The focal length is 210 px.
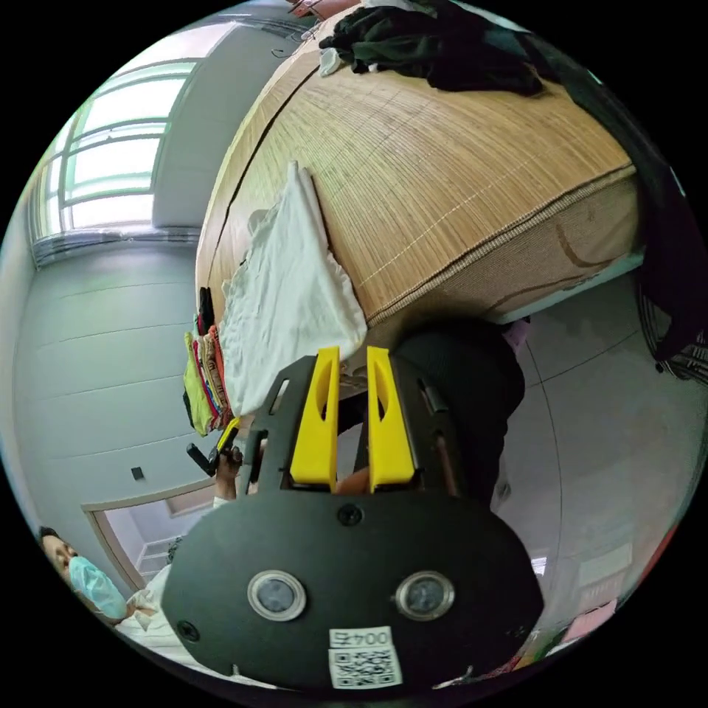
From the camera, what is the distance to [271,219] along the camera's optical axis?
1.096 ft

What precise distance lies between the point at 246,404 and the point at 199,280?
52.57 inches

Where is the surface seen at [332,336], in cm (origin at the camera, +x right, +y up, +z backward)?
(-2.5, 2.4, -21.9)

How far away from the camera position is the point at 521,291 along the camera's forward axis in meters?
0.160

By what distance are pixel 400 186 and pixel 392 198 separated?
1.4 centimetres

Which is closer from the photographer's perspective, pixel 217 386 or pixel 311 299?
pixel 311 299

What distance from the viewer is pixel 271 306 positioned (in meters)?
0.360

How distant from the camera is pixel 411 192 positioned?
0.152 metres

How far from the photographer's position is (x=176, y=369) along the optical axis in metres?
1.574

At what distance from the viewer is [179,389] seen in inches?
60.77

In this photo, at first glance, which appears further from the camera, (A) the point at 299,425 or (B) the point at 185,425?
(B) the point at 185,425

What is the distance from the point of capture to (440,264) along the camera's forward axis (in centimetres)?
14.9

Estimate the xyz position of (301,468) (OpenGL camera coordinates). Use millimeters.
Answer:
(-18, -36, -61)

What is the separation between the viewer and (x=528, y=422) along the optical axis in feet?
1.914

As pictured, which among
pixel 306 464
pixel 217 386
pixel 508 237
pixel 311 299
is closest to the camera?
pixel 306 464

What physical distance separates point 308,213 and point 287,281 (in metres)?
0.106

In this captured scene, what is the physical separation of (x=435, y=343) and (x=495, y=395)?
2.85 inches

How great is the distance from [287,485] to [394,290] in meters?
0.175

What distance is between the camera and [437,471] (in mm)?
59

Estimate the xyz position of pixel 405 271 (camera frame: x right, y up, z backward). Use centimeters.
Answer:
(4.5, 7.9, -17.4)

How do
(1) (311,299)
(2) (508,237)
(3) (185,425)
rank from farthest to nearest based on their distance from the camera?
(3) (185,425) → (1) (311,299) → (2) (508,237)

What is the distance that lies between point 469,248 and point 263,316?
37.9cm

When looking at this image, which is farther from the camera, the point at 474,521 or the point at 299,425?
the point at 299,425
